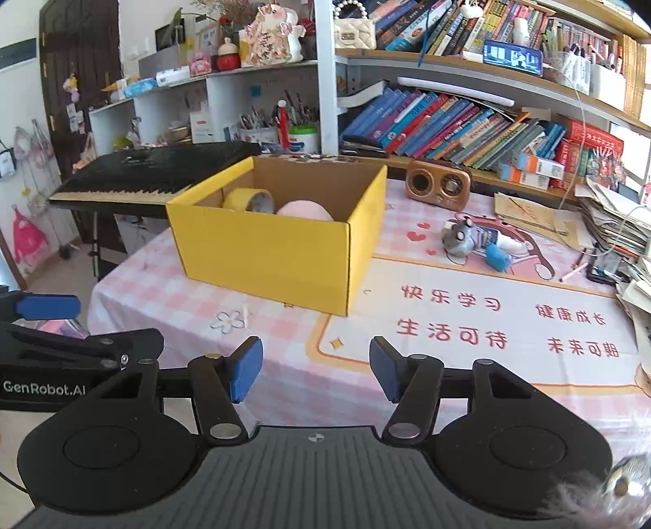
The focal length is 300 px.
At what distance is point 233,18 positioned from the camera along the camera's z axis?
27.30 inches

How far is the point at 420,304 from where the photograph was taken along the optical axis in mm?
355

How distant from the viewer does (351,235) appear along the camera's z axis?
284mm

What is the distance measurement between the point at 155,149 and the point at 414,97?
2.868 feet

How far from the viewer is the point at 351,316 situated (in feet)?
1.133

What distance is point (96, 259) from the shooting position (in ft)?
3.830

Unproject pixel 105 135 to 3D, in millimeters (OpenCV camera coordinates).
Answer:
(-1024, -663, 1123)

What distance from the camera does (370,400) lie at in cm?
27.2

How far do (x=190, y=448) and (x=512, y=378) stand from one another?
0.085 meters

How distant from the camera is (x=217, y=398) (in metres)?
0.068

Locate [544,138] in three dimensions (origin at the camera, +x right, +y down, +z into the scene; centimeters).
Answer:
(61.5, -35.2, 58.2)

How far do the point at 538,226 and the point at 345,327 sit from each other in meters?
0.497

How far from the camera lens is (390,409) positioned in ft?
0.881

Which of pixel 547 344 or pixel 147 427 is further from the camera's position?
pixel 547 344

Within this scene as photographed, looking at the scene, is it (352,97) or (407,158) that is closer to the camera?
(352,97)

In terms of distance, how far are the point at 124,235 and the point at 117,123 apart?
595 millimetres

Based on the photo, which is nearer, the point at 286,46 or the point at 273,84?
the point at 286,46
